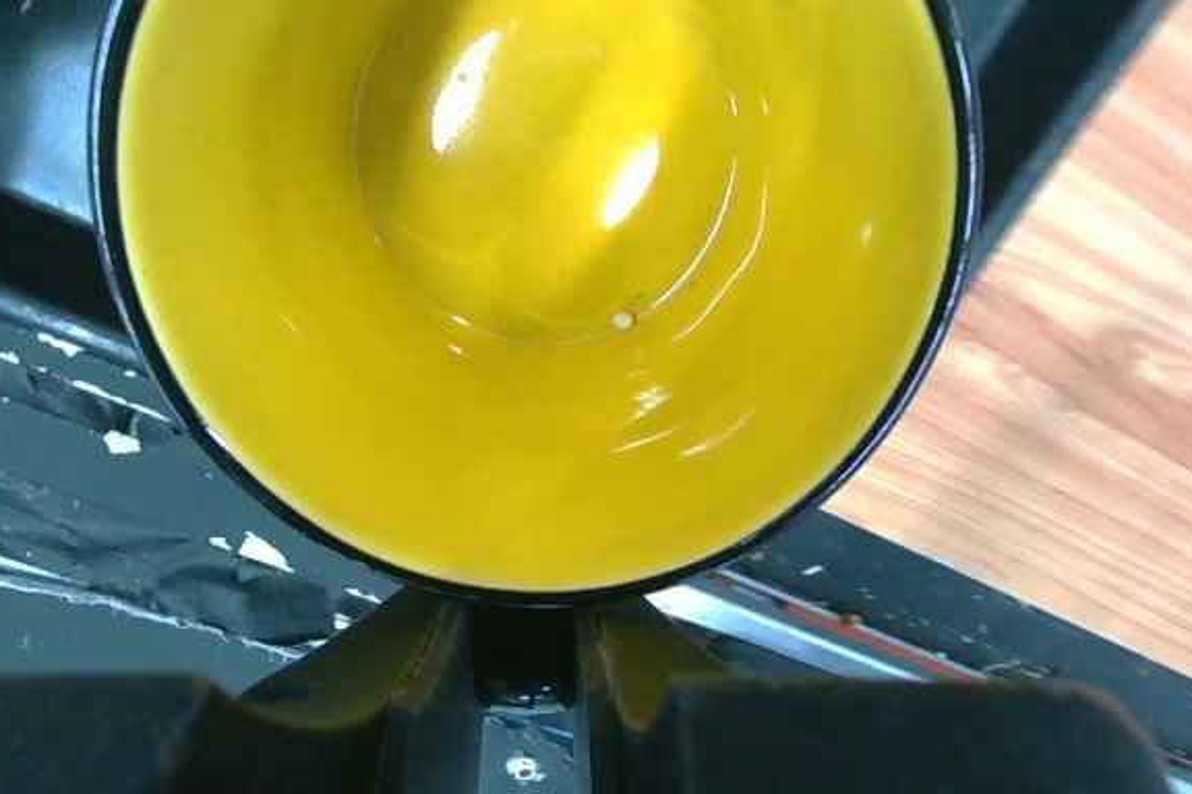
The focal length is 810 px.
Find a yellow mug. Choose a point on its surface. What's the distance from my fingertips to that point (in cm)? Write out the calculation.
Where the fingertips would meet: pixel (532, 547), depth ≈ 14.9 cm
Yellow mug: pixel (539, 265), depth ≈ 13.9 cm
Forward = object depth - fingertip depth = 13.9 - 14.9 = -1.0 cm
Right of the fingertips ≈ 0.2 cm
Down from the fingertips ≈ -5.0 cm
Distance = sqrt(forward^2 + right^2 + down^2) = sqrt((-1.0)^2 + 0.2^2 + (-5.0)^2) = 5.1 cm
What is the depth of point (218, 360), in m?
0.093
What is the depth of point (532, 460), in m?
0.117
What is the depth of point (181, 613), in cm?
21.1
